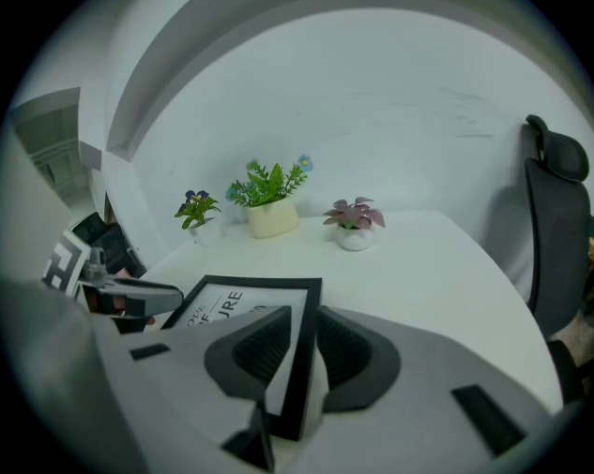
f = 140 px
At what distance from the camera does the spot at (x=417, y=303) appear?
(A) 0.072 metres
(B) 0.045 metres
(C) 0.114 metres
C
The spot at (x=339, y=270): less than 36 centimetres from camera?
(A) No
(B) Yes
B
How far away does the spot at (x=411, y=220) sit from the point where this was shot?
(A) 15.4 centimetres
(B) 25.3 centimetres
B
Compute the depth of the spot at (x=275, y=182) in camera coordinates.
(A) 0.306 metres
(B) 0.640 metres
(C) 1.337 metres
A
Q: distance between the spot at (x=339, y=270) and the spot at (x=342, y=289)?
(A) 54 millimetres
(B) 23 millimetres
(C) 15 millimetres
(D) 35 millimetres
D
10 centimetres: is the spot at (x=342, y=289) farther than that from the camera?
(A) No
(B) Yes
B
